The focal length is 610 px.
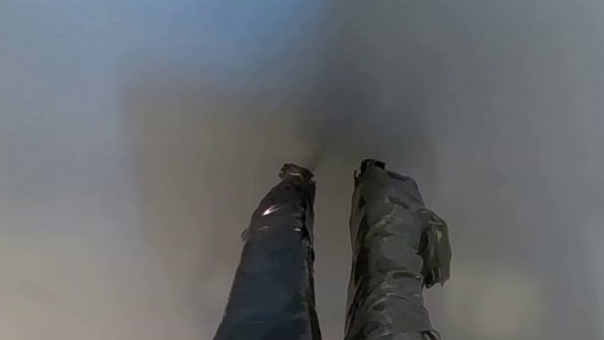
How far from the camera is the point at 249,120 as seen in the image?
12.7cm

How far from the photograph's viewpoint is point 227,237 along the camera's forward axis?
0.147m

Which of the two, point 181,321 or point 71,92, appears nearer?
point 71,92

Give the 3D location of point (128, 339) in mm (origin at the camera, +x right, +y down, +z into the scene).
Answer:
(-52, 50, 175)

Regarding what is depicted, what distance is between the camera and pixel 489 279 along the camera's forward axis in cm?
15.3

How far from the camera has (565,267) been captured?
0.150 m

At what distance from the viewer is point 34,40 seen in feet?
0.384

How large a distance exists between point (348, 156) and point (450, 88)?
0.025 meters

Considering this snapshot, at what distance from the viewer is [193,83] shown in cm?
12.2

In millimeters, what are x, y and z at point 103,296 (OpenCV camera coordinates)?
(-55, 35, 163)

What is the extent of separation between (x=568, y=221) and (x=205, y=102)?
0.084 meters

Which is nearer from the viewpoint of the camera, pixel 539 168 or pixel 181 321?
pixel 539 168

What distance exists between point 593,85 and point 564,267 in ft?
0.162

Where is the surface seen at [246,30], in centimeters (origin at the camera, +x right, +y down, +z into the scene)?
(-1.0, -2.5, 11.5)

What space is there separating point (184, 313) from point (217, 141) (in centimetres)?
6.0

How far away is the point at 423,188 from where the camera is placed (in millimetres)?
137

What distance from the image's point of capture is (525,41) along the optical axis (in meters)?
0.115

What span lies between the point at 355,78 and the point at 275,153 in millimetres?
24

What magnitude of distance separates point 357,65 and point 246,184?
37mm

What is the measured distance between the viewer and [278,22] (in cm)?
11.4

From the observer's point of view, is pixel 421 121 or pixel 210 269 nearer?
pixel 421 121
